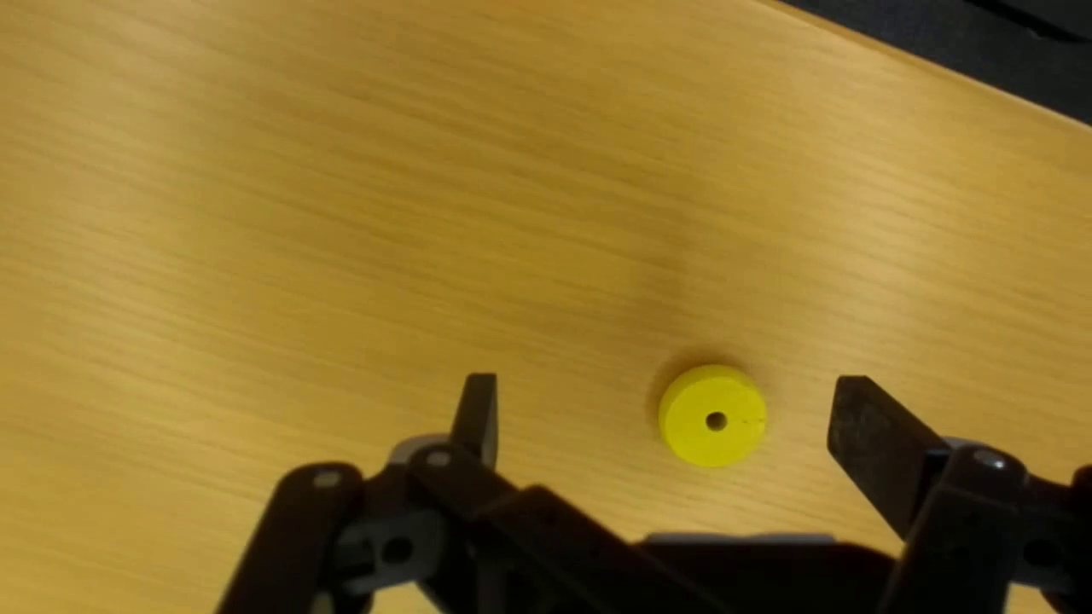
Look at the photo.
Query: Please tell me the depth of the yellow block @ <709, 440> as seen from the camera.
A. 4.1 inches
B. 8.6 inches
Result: B.
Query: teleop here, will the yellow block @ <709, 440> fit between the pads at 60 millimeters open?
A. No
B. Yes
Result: B.
